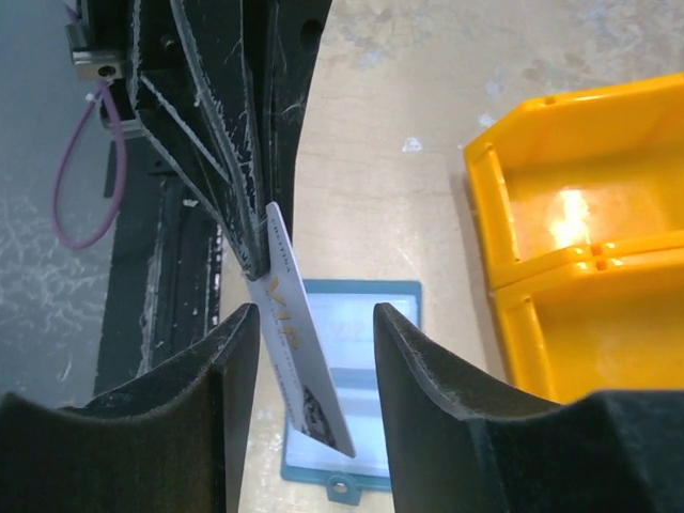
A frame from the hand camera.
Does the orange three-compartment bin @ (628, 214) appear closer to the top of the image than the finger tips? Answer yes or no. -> Yes
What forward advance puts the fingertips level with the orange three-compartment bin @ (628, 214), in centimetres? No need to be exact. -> 17 cm
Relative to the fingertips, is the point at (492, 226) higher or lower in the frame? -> Higher
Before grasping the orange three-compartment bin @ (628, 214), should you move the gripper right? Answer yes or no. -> Yes
